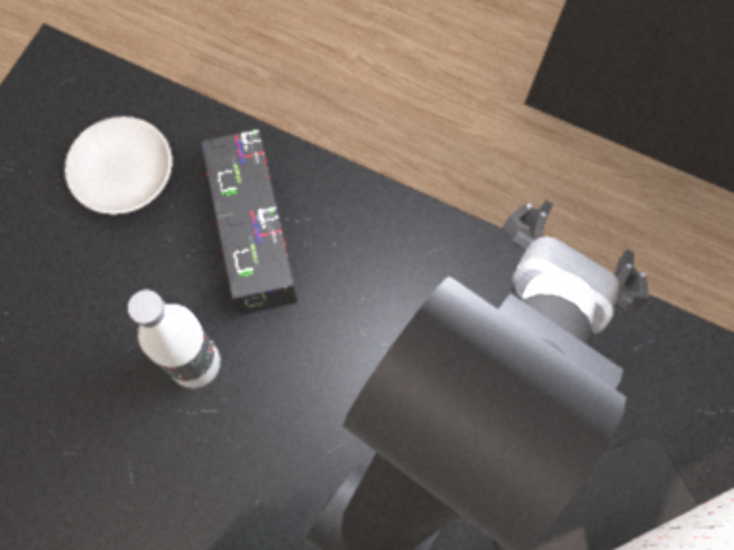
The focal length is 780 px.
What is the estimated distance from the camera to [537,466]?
0.307m

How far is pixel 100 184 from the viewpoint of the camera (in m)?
0.969

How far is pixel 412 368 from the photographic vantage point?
0.317m

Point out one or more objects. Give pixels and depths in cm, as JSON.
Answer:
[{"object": "bottle", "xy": [175, 340], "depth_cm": 74.2}, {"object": "box", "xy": [248, 223], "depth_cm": 88.6}, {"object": "bowl", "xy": [117, 165], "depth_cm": 97.8}]

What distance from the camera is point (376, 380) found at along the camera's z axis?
0.321 meters

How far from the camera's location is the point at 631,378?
2.983 ft

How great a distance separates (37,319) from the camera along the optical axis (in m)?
0.915

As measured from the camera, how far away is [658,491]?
85.8cm
